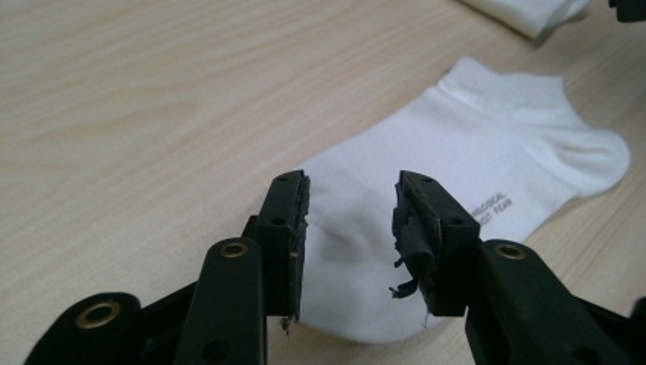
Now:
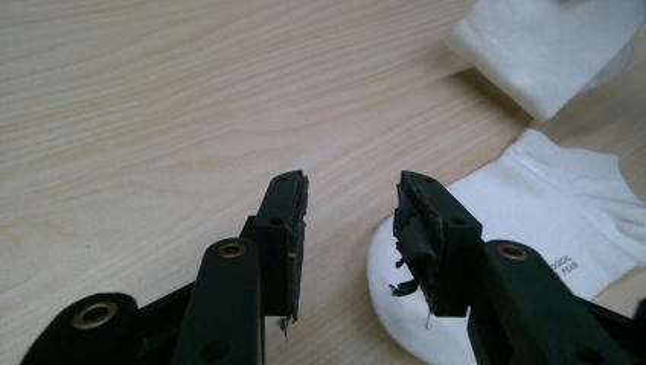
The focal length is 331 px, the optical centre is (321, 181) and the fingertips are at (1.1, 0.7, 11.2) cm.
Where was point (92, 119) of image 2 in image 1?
out of view
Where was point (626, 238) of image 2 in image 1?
[567, 166]
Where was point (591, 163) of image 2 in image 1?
[532, 89]
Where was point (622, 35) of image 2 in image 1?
out of view
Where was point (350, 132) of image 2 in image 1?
[258, 79]
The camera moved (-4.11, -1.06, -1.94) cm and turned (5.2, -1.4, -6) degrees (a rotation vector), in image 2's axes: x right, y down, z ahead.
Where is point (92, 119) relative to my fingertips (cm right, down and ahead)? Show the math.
Match in image 1: out of view, so can't triangulate
Estimated depth ~ 17.2 cm
Right of the camera ~ -12.1 cm
Down from the camera ~ -3.3 cm
From the fingertips = (right, down, depth) - fingertips = (-12.1, -3.3, 17.2) - (1.1, 0.7, 11.2) = (-13.2, -4.0, 6.0) cm
Between the fingers? no
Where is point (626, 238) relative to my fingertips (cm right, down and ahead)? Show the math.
Match in image 1: (567, 166)
Lens distortion: small
Without the rotation = (567, 166) rotated by (-5.2, 1.4, 6) degrees = (579, 223)
Parallax in x = 579 - 626 = -47 px
Pixels from centre = 579 - 321 = 258 px
Depth = (focal length * move right - pixels from centre * move ahead) / parallax = (331 * (-4.11) - 258 * (-1.94)) / (-47) = (-1360.41 - (-500.52)) / (-47) = -859.89 / (-47) = 18.3 cm
Right of the camera ~ 17.1 cm
Down from the camera ~ 3.1 cm
From the fingertips = (right, down, depth) - fingertips = (17.1, 3.1, 18.3) - (1.1, 0.7, 11.2) = (16.0, 2.4, 7.1) cm
Between the fingers? no
